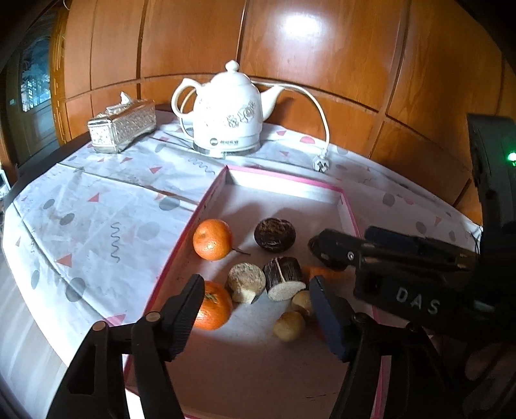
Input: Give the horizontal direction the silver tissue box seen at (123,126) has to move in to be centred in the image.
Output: Right
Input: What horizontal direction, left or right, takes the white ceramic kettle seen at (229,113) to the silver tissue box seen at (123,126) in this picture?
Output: Left
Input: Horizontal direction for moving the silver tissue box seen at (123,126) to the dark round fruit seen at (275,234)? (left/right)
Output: Right
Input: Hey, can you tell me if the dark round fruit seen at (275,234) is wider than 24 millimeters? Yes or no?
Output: Yes
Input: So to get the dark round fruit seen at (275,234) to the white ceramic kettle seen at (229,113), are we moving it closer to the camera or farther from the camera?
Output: Farther
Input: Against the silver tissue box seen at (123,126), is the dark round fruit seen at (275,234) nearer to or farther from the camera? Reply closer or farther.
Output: Closer
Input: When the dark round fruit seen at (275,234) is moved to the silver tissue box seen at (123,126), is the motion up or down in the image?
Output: Up
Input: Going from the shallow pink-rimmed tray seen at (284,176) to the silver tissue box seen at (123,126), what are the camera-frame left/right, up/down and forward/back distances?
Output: Left by 358 millimeters, then up by 161 millimeters, then forward by 59 millimeters
